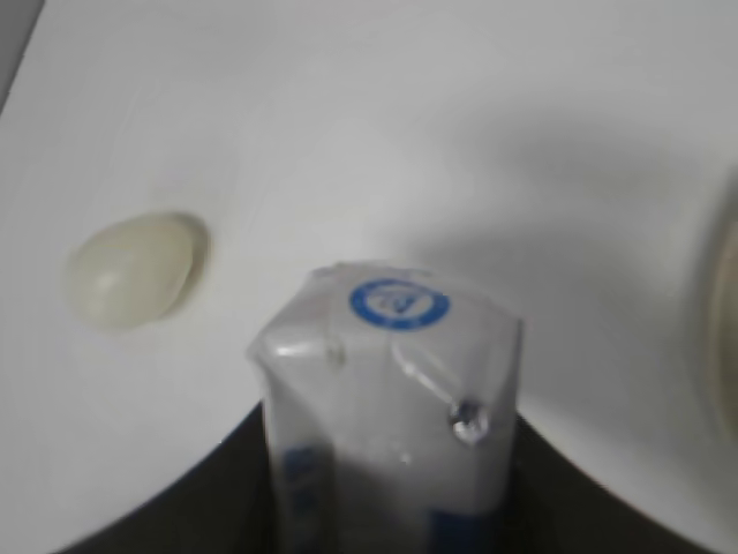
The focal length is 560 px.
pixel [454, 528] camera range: 8 cm
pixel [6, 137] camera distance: 31 cm
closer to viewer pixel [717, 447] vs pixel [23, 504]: Pixel [717, 447]
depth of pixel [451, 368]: 8 cm
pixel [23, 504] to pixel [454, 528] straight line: 30 cm
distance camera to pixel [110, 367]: 29 cm
